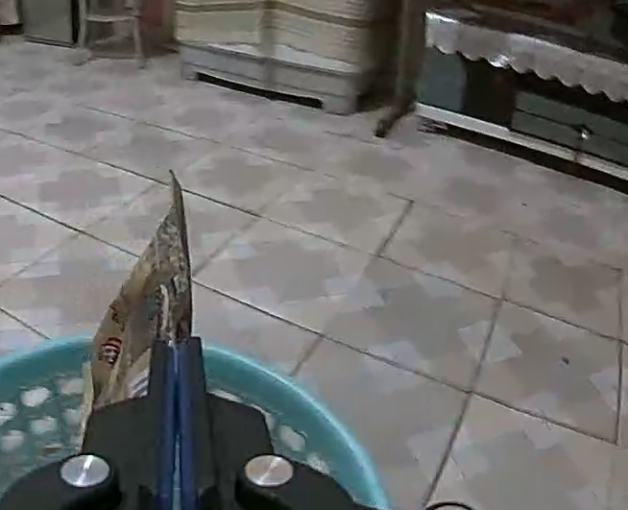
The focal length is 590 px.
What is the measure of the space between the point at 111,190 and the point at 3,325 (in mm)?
552

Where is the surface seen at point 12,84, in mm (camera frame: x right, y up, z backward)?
(-1182, 681, -2068)

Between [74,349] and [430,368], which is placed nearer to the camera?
[74,349]

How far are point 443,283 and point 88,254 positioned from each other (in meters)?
0.782

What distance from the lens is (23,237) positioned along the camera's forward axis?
1.235 meters

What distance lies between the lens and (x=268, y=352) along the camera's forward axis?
1.056 m

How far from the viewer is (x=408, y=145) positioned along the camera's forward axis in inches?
75.00

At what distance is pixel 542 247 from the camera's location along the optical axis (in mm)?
1468

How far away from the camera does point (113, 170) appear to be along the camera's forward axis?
5.075ft

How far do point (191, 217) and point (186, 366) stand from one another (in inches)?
52.13

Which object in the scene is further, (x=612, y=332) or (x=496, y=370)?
(x=612, y=332)

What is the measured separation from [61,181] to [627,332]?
1.469 metres

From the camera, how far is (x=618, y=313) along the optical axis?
126.7 cm

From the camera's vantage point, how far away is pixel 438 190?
1661mm

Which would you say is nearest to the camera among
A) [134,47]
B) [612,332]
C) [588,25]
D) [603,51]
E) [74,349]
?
[74,349]

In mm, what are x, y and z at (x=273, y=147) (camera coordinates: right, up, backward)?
(-121, 325, -1781)

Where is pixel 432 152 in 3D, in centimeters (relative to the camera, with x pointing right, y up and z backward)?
(39.1, 32.0, -187.5)

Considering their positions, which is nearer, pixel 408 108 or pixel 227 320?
pixel 227 320

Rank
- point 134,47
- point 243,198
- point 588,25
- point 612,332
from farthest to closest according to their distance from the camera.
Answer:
point 134,47 > point 588,25 > point 243,198 > point 612,332

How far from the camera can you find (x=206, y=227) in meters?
1.372

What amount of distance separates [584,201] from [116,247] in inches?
54.08

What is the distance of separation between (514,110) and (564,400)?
1.125m

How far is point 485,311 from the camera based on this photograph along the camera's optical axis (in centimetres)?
122.9
